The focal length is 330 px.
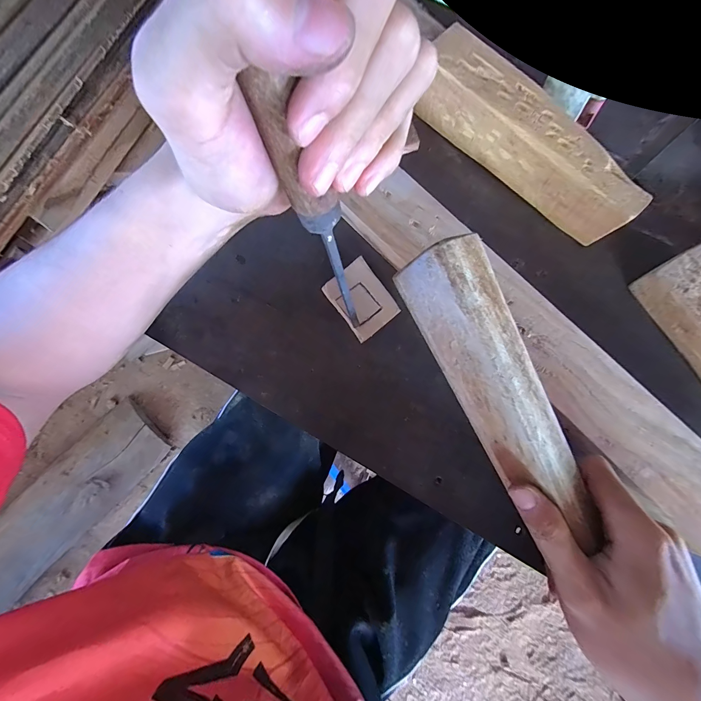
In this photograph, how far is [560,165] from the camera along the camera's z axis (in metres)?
0.248

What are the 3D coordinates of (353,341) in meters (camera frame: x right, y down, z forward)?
(0.002, -0.008, 0.278)

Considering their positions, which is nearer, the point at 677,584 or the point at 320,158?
the point at 320,158

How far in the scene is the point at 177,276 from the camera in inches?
7.92

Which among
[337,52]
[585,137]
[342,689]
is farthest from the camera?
[342,689]

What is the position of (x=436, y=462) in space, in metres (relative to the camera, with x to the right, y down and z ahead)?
(0.069, 0.089, 0.261)

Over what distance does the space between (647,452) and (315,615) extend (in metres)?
0.355

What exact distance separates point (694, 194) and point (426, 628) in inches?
19.99

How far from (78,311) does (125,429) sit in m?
0.936

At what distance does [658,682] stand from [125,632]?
0.290 meters

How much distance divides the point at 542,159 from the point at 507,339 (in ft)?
0.525

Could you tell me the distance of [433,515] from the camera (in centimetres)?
38.7

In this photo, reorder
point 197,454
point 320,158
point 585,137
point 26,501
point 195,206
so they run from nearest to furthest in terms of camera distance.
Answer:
point 320,158 < point 195,206 < point 585,137 < point 197,454 < point 26,501

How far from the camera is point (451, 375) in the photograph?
215 millimetres

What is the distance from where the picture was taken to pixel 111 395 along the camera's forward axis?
1020 millimetres

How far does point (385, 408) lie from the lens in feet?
0.878

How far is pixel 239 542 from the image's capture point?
0.382 m

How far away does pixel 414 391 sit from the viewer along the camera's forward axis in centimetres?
26.8

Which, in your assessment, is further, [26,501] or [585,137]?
[26,501]

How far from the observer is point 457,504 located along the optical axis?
0.255m

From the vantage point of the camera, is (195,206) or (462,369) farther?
(462,369)

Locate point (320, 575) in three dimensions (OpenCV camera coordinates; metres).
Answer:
(-0.034, 0.261, 0.382)

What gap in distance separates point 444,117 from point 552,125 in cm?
8.9
